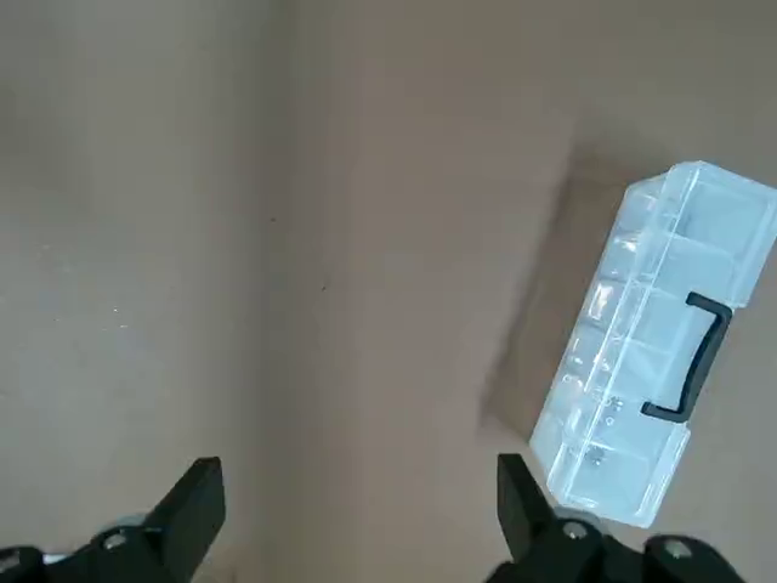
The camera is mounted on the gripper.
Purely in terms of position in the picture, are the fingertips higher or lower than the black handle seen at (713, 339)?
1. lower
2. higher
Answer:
1
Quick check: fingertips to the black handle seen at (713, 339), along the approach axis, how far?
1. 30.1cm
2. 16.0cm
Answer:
1
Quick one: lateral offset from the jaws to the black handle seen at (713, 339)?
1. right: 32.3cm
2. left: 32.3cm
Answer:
1
